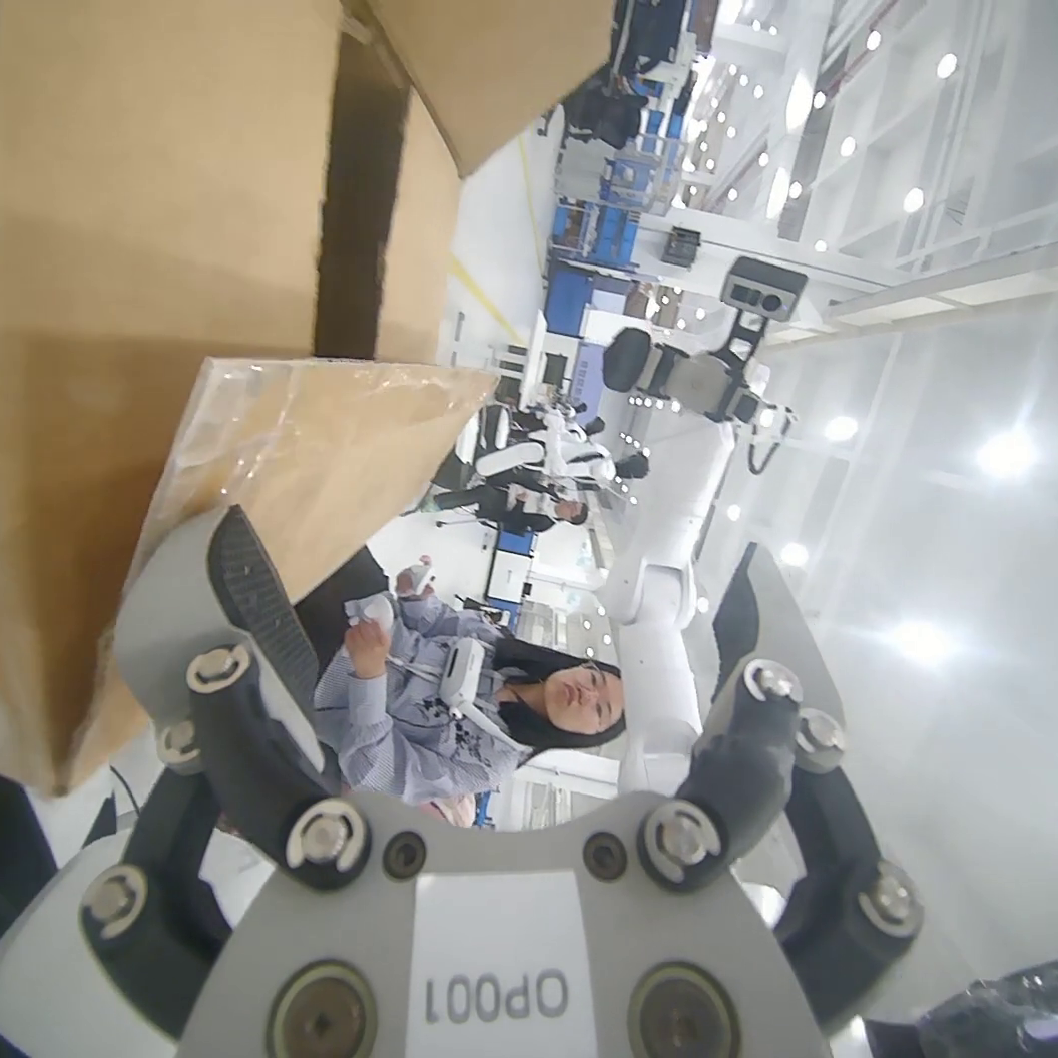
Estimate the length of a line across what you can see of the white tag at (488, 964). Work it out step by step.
True span ≈ 1.9 cm
Endpoints: (412, 964), (588, 964)
Span in pixels = 588 − 412 = 176 px
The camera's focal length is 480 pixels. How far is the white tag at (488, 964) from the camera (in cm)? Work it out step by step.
Depth = focal length × true span ÷ span in pixels = 480 × 1.9 ÷ 176 = 5.2 cm
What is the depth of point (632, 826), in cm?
6.1
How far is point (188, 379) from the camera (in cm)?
12.6
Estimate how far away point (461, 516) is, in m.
5.29
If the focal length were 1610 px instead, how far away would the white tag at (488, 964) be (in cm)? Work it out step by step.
Depth = focal length × true span ÷ span in pixels = 1610 × 1.9 ÷ 176 = 17.4 cm
